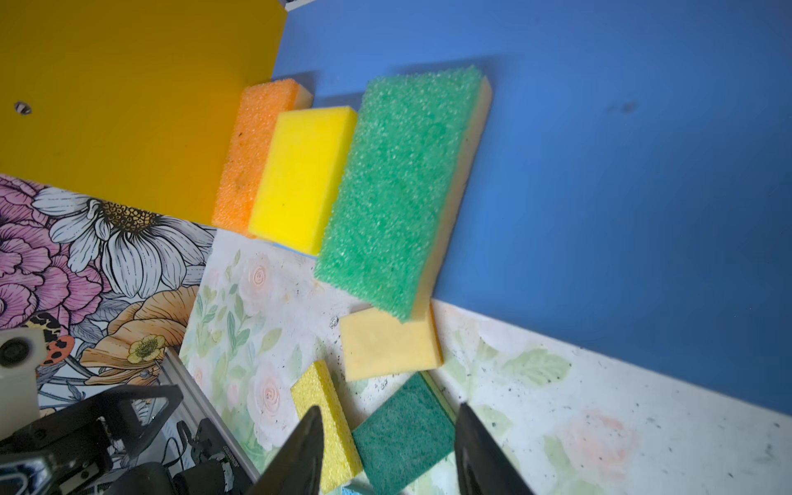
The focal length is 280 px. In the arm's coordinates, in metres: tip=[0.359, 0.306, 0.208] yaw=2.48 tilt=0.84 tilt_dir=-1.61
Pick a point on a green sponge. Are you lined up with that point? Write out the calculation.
Green sponge: at (403, 189)
Spot straight below the gripper: (499, 354)
Error right in the picture ≈ -0.009 m
Error up in the picture ≈ 0.091 m
Picture right, in the arm's axes = (cos(yaw), sin(yaw)) = (cos(2.48), sin(2.48)) = (-0.789, 0.614)
Picture up, in the arm's axes = (-sin(yaw), cos(yaw)) = (-0.614, -0.789)
Move = error right × picture right + error up × picture up = -0.009 × (-0.789, 0.614) + 0.091 × (-0.614, -0.789) = (-0.049, -0.077) m
Target = tip + move = (0.359, 0.306) + (-0.049, -0.077) = (0.310, 0.229) m
Distance to move = √((-0.049)² + (-0.077)²) = 0.091 m
Lined up (within 0.02 m)? 0.091 ≥ 0.02, so no
